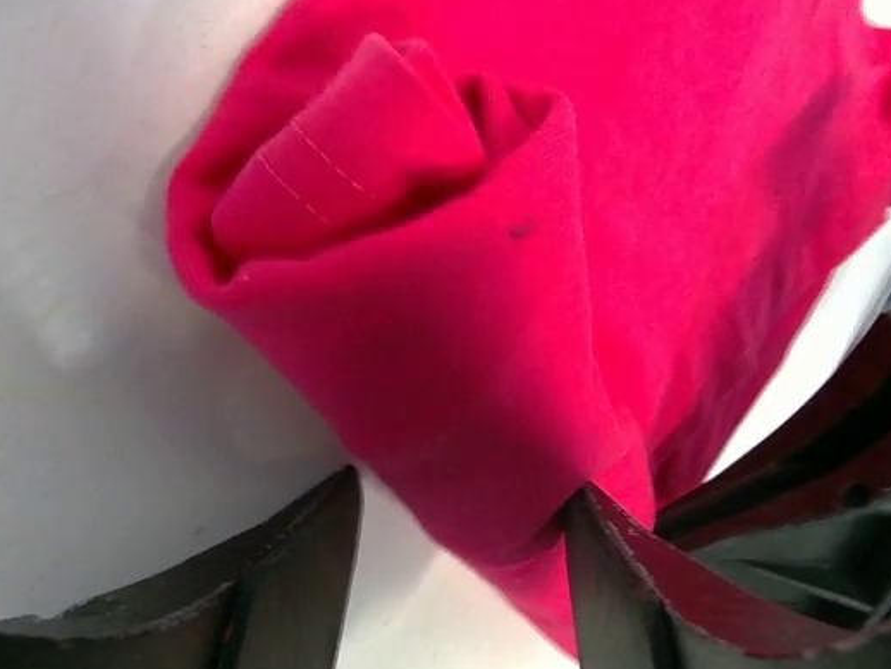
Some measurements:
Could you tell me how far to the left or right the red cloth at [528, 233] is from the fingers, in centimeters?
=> 1.3 centimeters to the right
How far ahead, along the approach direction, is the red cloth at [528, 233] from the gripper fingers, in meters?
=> 0.011 meters
